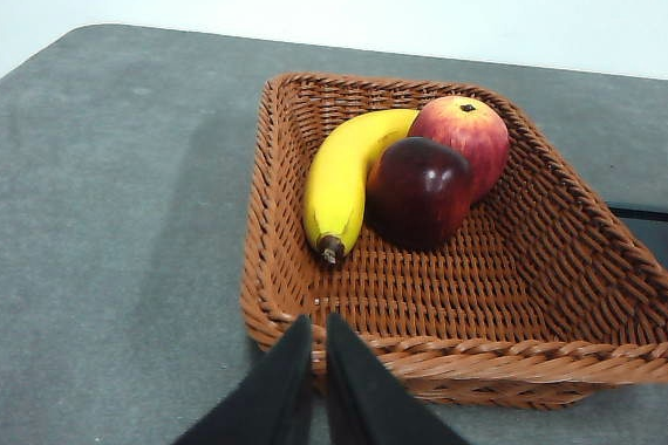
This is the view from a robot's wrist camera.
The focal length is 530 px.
Query: Could you tell me the width of the dark red-purple fruit at (418, 189)? [meters] Use a full sentence.
Result: The real-world width of the dark red-purple fruit at (418, 189) is close to 0.059 m.
Query: Who's farther from the camera here, the basket or the orange-red fruit at (463, 131)? Use a full sentence.
Result: When the basket and the orange-red fruit at (463, 131) are compared by camera distance, the farther is the orange-red fruit.
